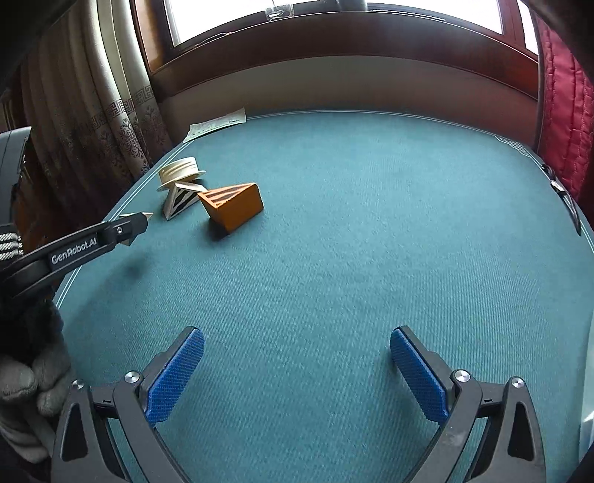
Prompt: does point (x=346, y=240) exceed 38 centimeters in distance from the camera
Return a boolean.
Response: false

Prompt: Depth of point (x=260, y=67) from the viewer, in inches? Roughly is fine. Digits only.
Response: 15

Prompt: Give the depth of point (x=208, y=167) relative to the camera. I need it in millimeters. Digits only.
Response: 290

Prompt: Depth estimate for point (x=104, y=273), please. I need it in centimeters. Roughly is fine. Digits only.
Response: 19

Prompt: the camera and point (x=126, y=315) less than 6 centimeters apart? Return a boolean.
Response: false

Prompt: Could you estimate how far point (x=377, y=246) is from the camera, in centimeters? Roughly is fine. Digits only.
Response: 16

